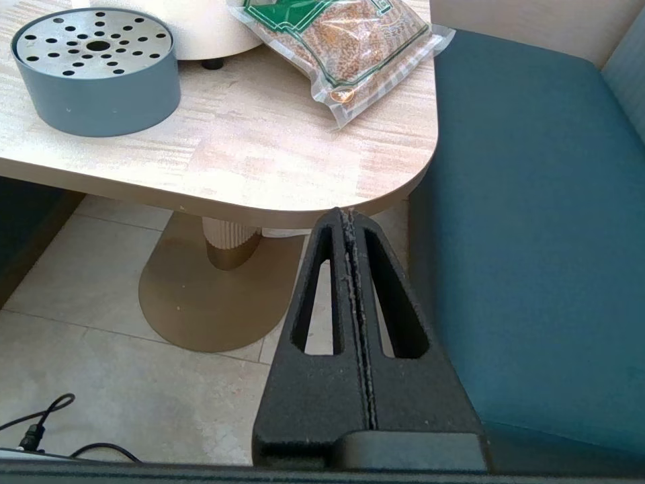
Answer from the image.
The camera sees point <604, 150> at a depth of 88.2 centimeters.
Measured from the camera, point <32, 230> is 97.4 centimeters away.
Point <531, 388> lies at roughly 55.2 centimeters from the camera.
The picture puts point <257, 197> at a depth of 31.2 centimeters.
